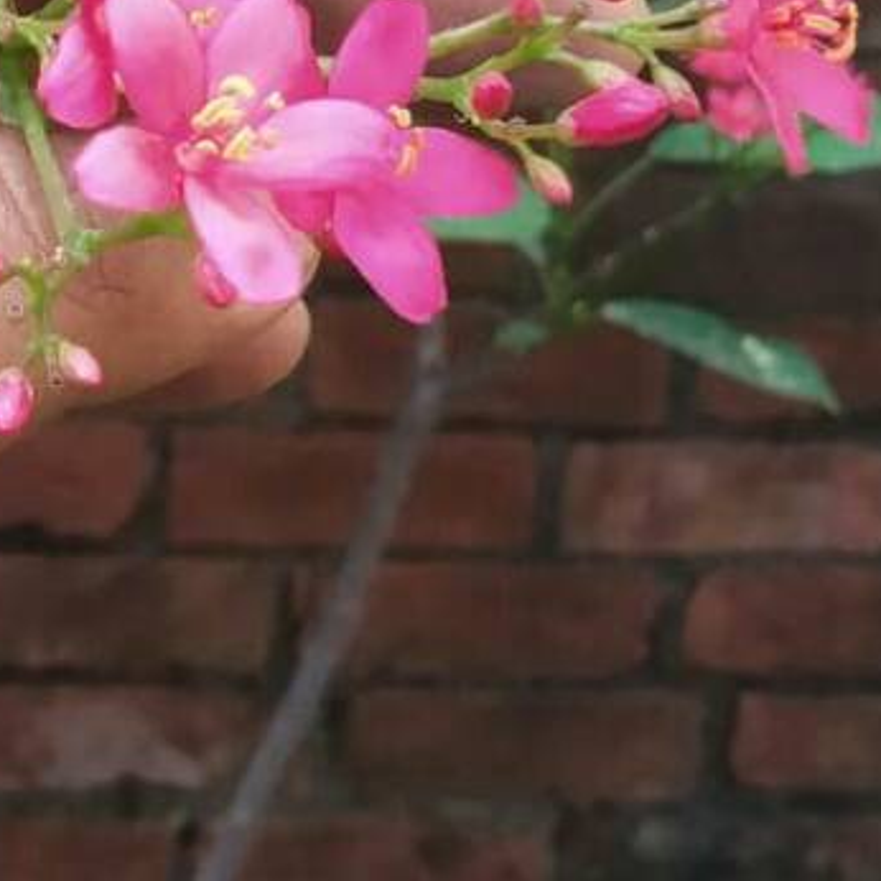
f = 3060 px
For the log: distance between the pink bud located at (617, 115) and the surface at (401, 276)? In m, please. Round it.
0.03 m.
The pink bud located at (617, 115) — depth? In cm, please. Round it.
30 cm.
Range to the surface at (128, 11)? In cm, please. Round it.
27 cm.
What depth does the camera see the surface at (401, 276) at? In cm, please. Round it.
28 cm.
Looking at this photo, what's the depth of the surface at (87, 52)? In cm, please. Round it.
27 cm.
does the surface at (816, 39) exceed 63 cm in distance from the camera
No.
